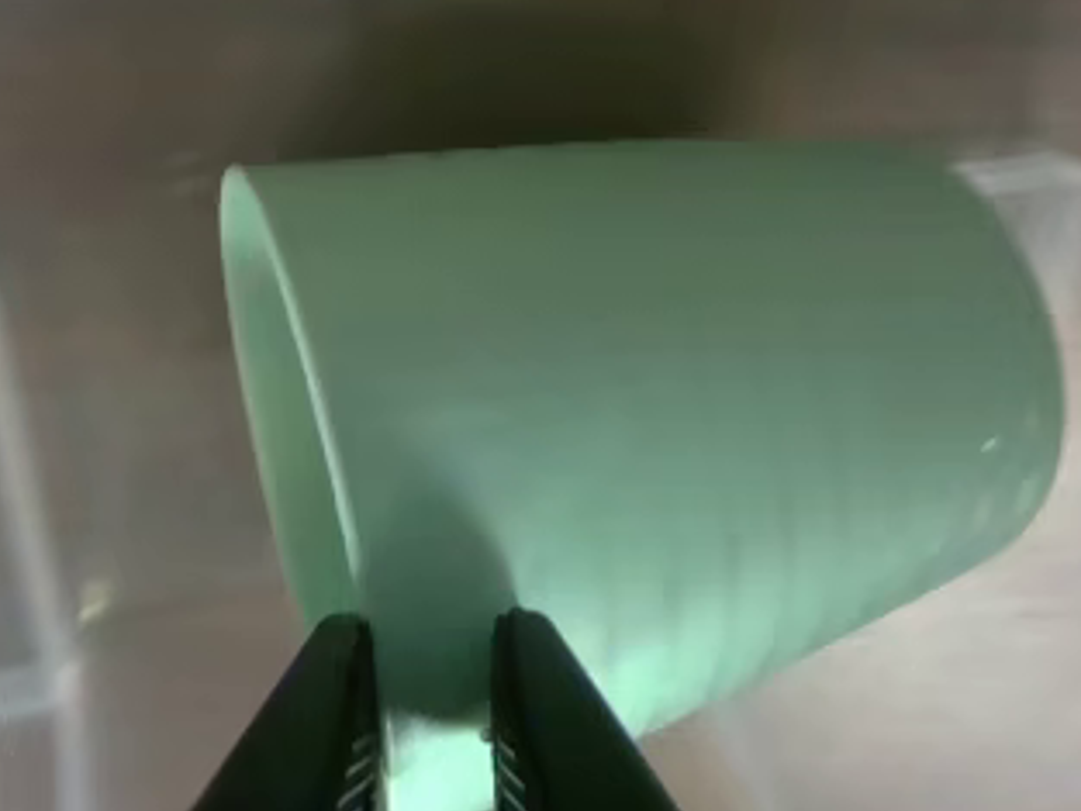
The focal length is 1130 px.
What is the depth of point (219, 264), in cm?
16.4
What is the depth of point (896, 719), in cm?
24.5
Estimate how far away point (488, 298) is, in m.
0.108
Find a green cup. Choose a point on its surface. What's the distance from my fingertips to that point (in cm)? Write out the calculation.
Where the fingertips would meet: at (434, 672), depth ≈ 9.5 cm
Green cup: at (654, 391), depth ≈ 10.9 cm
Ahead = object depth − fingertip depth = 10.9 − 9.5 = 1.4 cm
Right of the fingertips ≈ 2.1 cm
Down from the fingertips ≈ -2.2 cm
Straight-line distance = √(ahead² + right² + down²) = √(1.4² + 2.1² + (-2.2)²) = 3.3 cm
